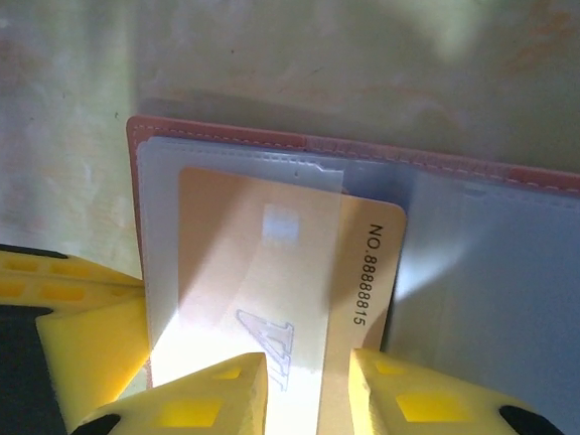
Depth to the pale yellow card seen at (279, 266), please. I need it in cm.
I'd say 9.5 cm.
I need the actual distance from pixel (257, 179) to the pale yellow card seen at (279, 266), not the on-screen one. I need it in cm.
They're about 2.1 cm apart.
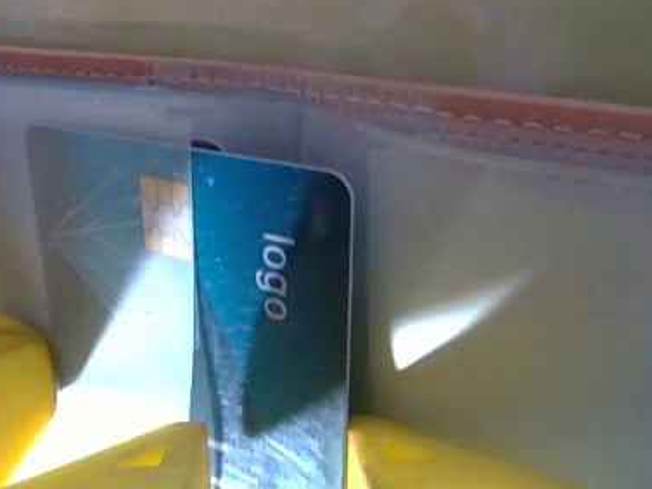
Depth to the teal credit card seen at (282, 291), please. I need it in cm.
I'd say 8.7 cm.
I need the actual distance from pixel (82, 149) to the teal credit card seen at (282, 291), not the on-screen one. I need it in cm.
They're about 3.8 cm apart.
